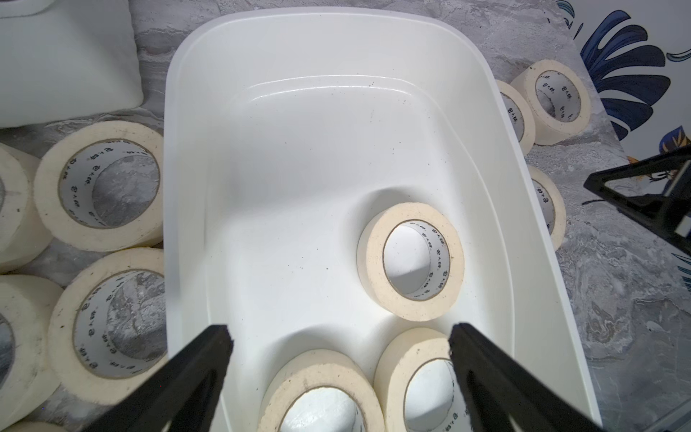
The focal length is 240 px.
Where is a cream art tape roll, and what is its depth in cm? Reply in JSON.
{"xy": [552, 90], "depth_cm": 38.9}
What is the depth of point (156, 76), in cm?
28.4
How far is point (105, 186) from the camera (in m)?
0.252
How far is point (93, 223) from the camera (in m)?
0.224
